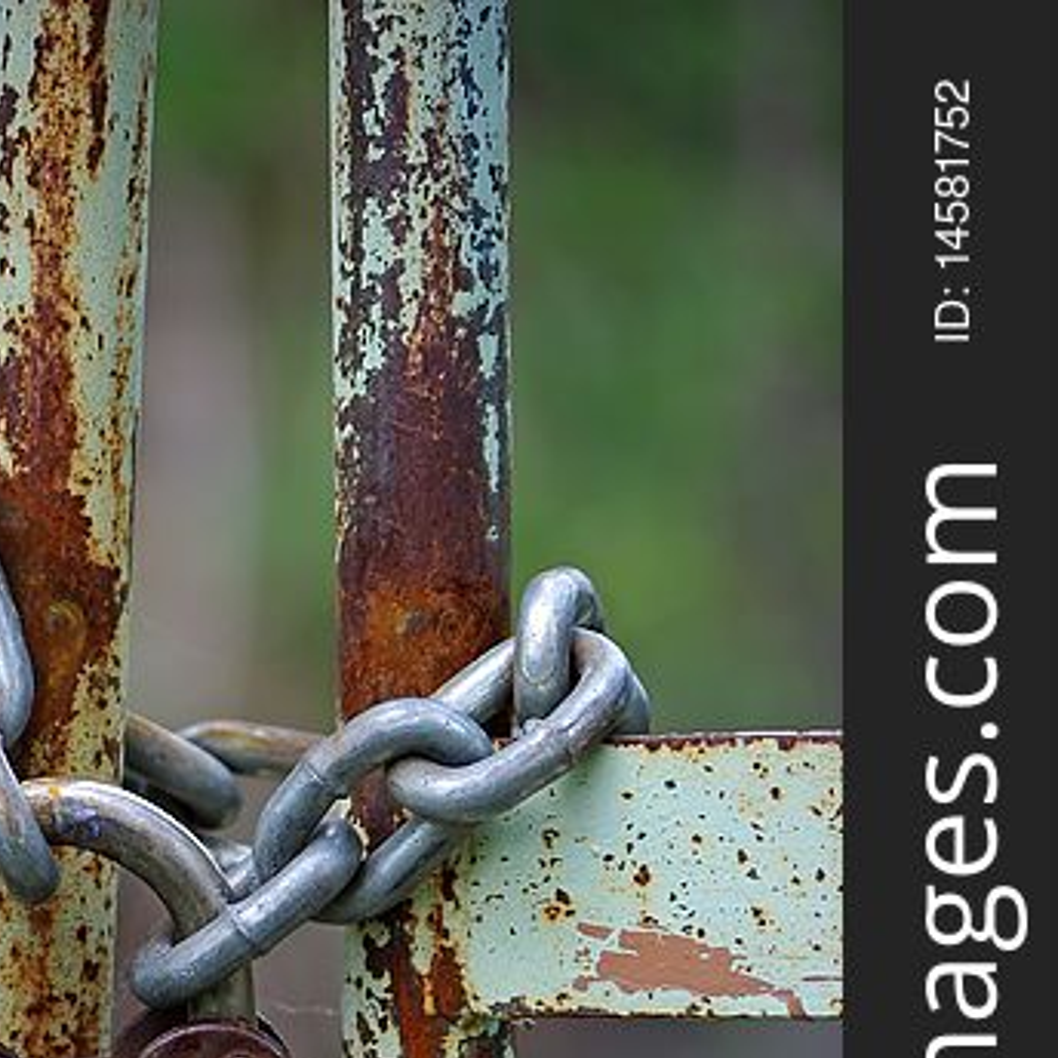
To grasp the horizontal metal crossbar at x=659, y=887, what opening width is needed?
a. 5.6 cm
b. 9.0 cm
a
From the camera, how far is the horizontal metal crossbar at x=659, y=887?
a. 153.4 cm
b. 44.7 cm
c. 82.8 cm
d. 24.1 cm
c
